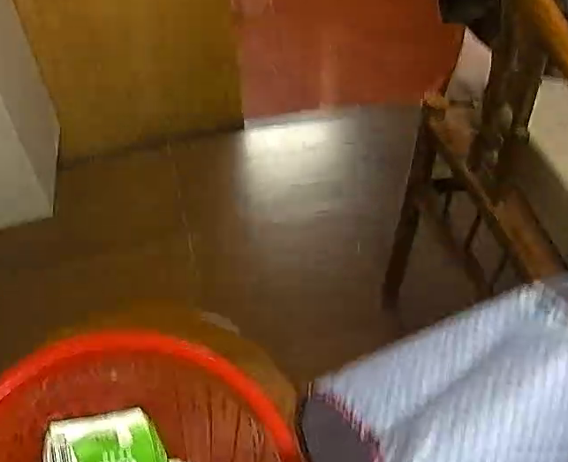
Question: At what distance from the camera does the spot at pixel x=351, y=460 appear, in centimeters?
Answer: 18.4

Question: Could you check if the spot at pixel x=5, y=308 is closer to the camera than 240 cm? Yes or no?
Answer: yes

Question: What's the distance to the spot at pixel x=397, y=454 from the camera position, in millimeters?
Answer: 105

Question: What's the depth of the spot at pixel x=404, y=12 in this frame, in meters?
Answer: 2.436

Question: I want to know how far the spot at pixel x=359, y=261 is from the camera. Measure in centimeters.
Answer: 114.2

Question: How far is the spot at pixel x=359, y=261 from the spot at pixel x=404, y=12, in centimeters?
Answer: 177.2

